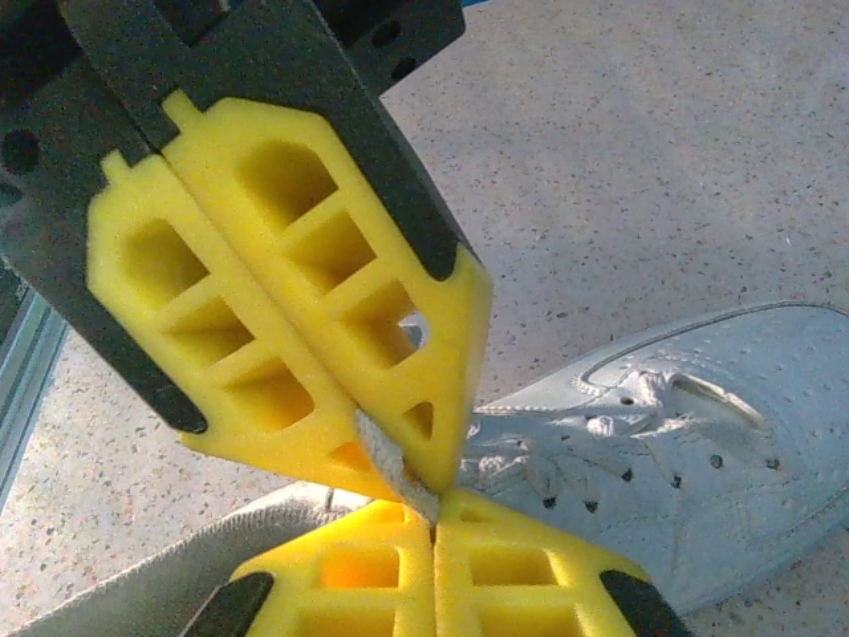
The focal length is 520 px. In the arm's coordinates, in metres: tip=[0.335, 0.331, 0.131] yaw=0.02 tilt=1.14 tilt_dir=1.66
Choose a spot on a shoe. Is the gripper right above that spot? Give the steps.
Shoe: pixel (685, 447)
Spot straight below the gripper: (434, 516)
Gap right in the picture ≈ 0.060 m
Gap up in the picture ≈ 0.028 m
Picture right, in the arm's axes = (cos(yaw), sin(yaw)) = (cos(0.02), sin(0.02)) = (1.000, 0.020)
Picture up, in the arm's axes = (-sin(yaw), cos(yaw)) = (-0.020, 1.000)
Move = gap right · picture right + gap up · picture up = 0.060 · (1.000, 0.020) + 0.028 · (-0.020, 1.000) = (0.059, 0.029) m
Target = tip + move = (0.335, 0.331) + (0.059, 0.029) = (0.394, 0.360) m
Distance to move = √(0.059² + 0.029²) = 0.066 m
Lined up (within 0.02 m)? 0.066 ≥ 0.02, so no
